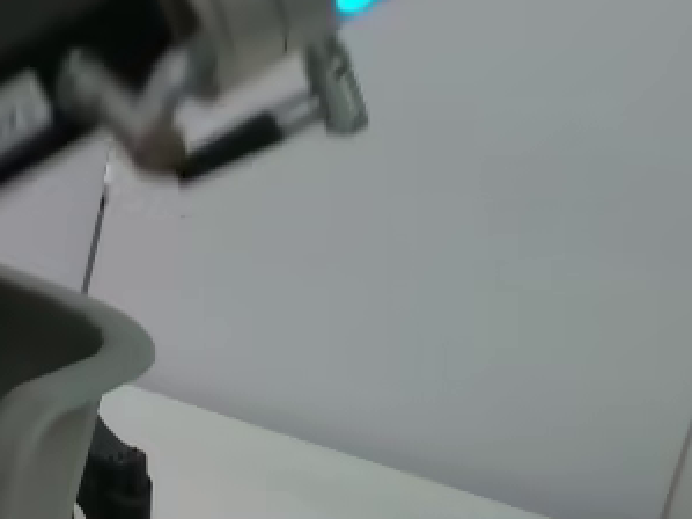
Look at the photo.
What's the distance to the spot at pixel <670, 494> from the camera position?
837 millimetres
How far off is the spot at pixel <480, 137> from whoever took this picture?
830 millimetres
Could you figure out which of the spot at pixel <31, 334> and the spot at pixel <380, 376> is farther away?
the spot at pixel <380, 376>
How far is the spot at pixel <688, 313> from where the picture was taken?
819 millimetres
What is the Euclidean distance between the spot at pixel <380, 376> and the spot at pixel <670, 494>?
190 millimetres
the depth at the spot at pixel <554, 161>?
823 millimetres
